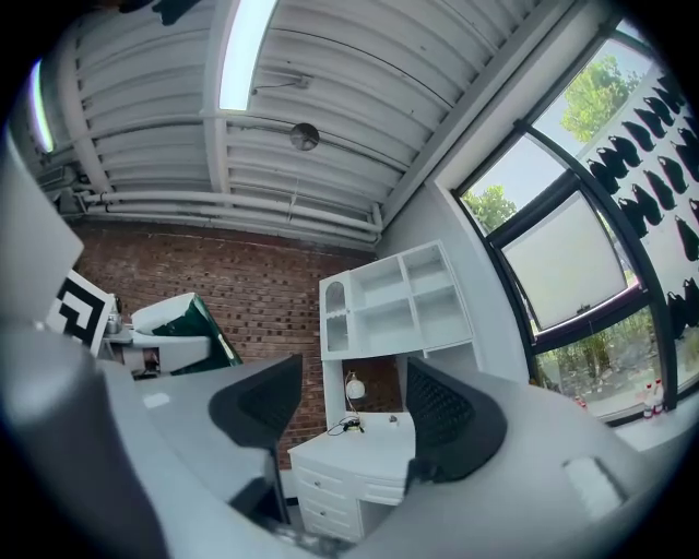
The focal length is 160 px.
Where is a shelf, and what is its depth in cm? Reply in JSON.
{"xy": [399, 300], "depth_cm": 101.7}
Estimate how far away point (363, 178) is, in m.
1.56
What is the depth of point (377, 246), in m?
2.10
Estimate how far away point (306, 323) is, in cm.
140.6
